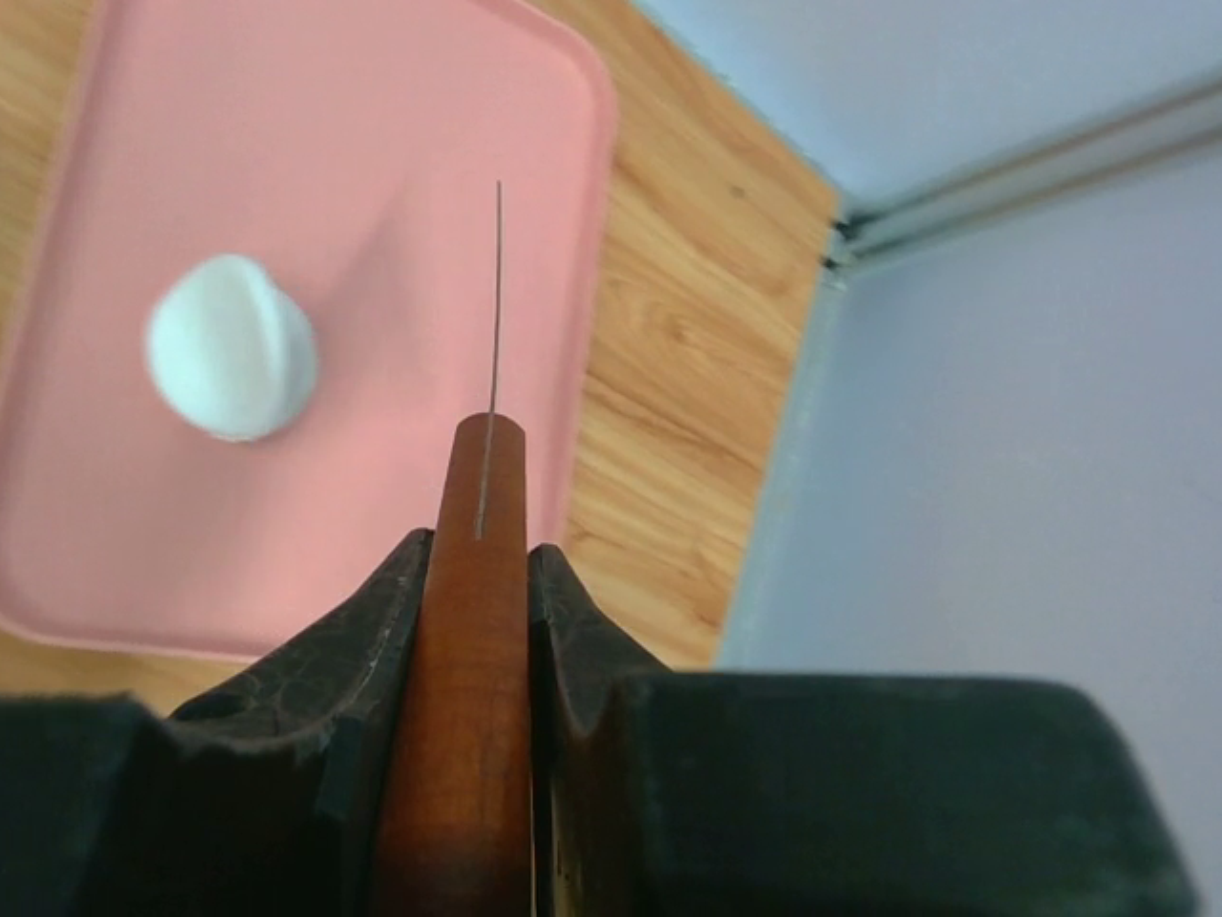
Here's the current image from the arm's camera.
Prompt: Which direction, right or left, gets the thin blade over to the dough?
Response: Left.

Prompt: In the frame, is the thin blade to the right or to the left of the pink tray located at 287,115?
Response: Right.

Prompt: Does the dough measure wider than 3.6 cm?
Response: Yes.

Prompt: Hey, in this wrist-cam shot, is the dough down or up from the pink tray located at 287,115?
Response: Down.

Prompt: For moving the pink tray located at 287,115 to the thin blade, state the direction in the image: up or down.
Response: Down.

